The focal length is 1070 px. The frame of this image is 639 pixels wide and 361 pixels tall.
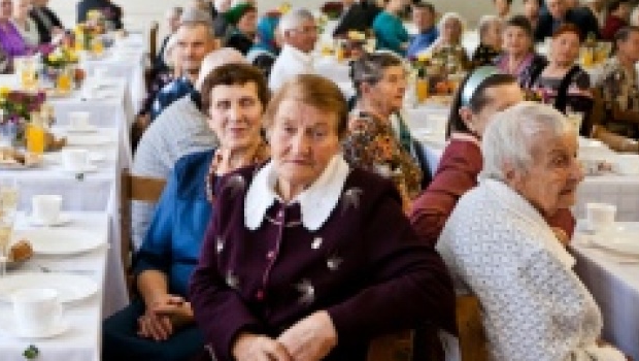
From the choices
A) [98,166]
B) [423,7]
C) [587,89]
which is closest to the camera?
[98,166]

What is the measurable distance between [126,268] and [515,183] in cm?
147

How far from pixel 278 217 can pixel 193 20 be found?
3.80 meters

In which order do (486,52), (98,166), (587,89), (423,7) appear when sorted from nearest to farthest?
(98,166)
(587,89)
(486,52)
(423,7)

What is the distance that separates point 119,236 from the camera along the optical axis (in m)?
3.48

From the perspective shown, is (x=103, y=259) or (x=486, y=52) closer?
(x=103, y=259)

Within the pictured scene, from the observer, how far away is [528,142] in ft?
8.07

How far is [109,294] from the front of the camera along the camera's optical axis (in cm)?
308

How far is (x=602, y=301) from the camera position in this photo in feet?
9.69

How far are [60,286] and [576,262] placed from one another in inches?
57.0

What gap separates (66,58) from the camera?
6810 millimetres

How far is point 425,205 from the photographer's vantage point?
306cm

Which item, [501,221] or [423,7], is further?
[423,7]

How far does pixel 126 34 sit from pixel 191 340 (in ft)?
30.0

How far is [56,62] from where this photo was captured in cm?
638

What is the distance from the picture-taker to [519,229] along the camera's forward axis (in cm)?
235

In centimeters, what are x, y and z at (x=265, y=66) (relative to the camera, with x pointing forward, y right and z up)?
(666, -34, 71)

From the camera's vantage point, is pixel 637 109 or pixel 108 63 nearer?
pixel 637 109

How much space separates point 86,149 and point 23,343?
7.88ft

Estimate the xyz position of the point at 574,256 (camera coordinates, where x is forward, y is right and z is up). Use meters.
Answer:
(3.09, 0.71, -0.21)

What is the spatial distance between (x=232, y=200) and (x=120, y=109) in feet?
11.6

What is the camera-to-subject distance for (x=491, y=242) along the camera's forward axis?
2.36 m

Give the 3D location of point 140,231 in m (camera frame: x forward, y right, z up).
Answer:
(3.55, -0.60, -0.17)
